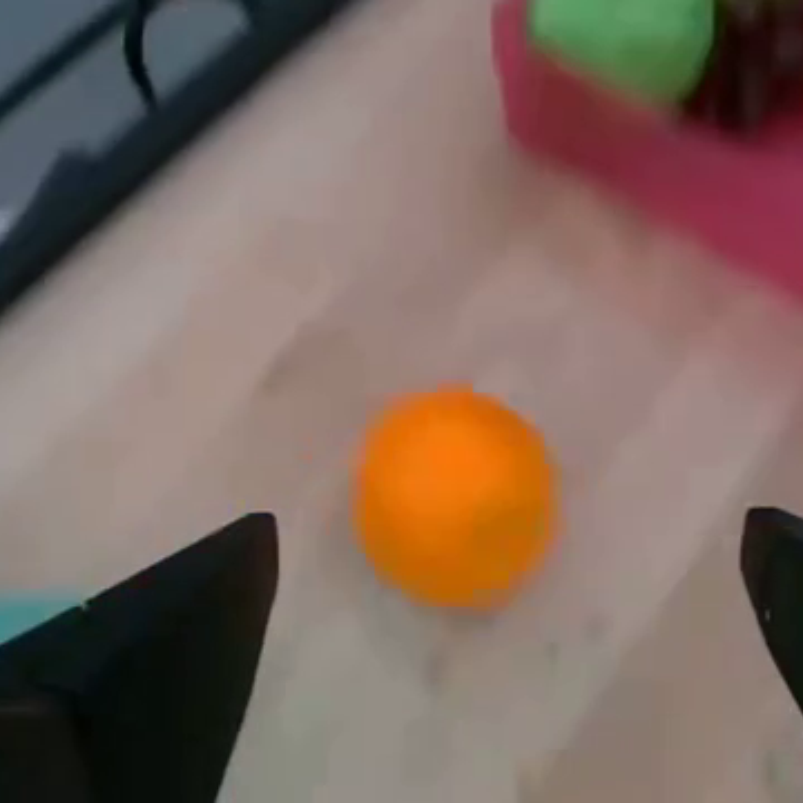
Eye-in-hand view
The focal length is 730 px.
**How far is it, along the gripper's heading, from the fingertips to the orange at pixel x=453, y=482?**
11.0 centimetres or so.

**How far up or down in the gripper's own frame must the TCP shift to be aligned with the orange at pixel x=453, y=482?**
Move 4.4 centimetres down.

